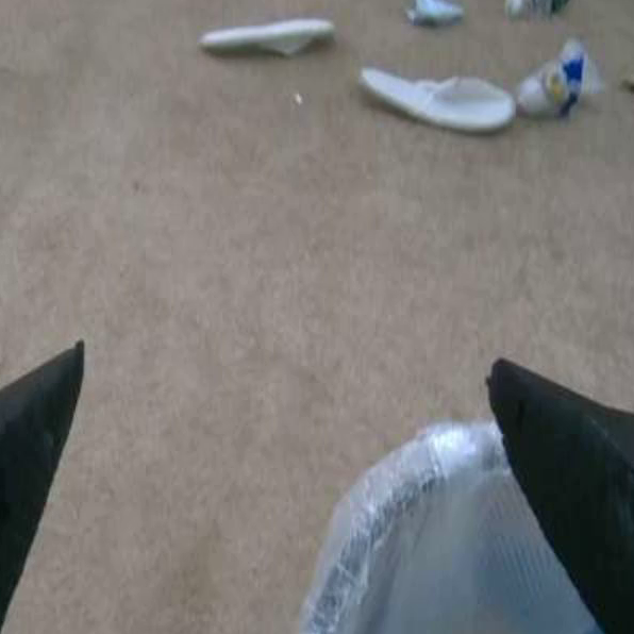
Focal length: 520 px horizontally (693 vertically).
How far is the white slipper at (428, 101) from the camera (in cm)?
86.0
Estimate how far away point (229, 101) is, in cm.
86.6
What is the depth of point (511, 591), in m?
0.266
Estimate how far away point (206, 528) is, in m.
0.481
